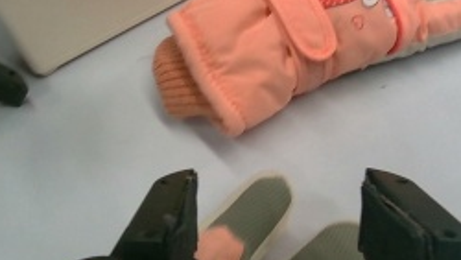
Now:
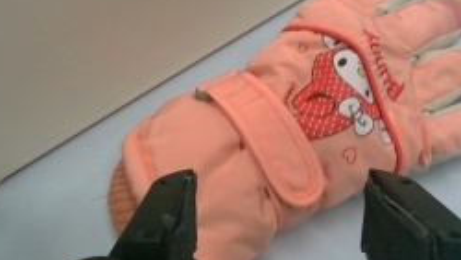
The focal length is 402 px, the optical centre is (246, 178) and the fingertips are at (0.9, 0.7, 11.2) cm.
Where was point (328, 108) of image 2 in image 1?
out of view
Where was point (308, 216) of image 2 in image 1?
[321, 82]
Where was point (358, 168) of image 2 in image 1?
[365, 34]
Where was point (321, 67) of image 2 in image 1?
out of view
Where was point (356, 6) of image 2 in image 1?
out of view
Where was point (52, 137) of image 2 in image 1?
[101, 32]
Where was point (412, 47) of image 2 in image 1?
out of view
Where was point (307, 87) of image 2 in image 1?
out of view
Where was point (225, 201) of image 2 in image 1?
[254, 52]
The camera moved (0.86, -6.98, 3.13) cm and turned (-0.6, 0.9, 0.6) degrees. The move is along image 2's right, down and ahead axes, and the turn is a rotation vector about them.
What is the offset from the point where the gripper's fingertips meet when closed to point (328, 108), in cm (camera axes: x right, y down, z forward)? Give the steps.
In image 1: out of view, so can't triangulate
Depth by eye ≈ 16.6 cm
Right of the camera = (x - centre x) * depth / focal length = (328 - 246) * 16.6 / 402 = 3.4 cm
Down from the camera = (y - centre y) * depth / focal length = (108 - 178) * 16.6 / 402 = -2.9 cm
From the fingertips = (right, down, depth) - fingertips = (3.4, -2.9, 16.6) - (0.9, 0.7, 11.2) = (2.5, -3.6, 5.4) cm
Between the fingers? no
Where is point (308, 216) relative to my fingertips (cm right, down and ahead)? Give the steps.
In image 1: (321, 82)
Lens distortion: small
With the camera's turn undone = (321, 82) rotated by (0.6, -0.9, -0.6) degrees = (314, 77)
Parallax in y = 77 - 216 = -139 px
Pixels from centre = 77 - 178 = -101 px
Depth = (focal length * move down - pixels from centre * move ahead) / parallax = (402 * (-6.98) - (-101) * 3.13) / (-139) = (-2805.96 - (-316.13)) / (-139) = -2489.83 / (-139) = 17.9 cm
Right of the camera = (x - centre x) * depth / focal length = (308 - 246) * 17.9 / 402 = 2.8 cm
Down from the camera = (y - centre y) * depth / focal length = (216 - 178) * 17.9 / 402 = 1.7 cm
From the fingertips = (right, down, depth) - fingertips = (2.8, 1.7, 17.9) - (0.9, 0.7, 11.2) = (1.9, 1.0, 6.7) cm
Between the fingers? no
